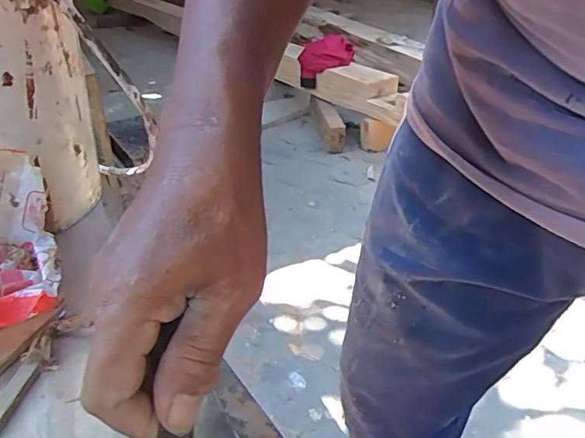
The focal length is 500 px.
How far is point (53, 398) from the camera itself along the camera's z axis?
0.832 feet

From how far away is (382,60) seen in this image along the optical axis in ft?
7.81

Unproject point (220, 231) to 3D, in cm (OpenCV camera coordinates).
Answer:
(-3.1, 0.5, 21.2)

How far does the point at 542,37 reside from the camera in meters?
0.29

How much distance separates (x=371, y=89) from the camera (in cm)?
204.4

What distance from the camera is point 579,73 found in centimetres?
29.2

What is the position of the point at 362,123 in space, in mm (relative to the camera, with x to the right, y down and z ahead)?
(262, -373, 2039)

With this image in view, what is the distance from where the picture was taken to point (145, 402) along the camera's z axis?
8.05 inches

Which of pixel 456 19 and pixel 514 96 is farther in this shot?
pixel 456 19

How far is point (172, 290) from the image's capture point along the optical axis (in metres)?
0.20

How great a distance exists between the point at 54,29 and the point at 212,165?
21.2 centimetres

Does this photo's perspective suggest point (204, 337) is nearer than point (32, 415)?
Yes

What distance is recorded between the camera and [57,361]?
0.897 feet

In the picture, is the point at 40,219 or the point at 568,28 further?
the point at 40,219

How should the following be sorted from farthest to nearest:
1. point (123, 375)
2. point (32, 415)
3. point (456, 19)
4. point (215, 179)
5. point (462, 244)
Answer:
point (462, 244)
point (456, 19)
point (32, 415)
point (215, 179)
point (123, 375)

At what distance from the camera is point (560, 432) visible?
1017mm

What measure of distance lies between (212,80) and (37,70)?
0.17m

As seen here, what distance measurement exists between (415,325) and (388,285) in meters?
0.04

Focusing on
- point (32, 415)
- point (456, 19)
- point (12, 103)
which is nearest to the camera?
point (32, 415)

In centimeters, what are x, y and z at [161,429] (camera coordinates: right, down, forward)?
(-5.7, 9.2, 20.8)

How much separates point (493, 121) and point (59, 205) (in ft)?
1.05

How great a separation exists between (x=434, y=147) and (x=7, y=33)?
313 mm

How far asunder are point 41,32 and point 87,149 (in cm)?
10.2
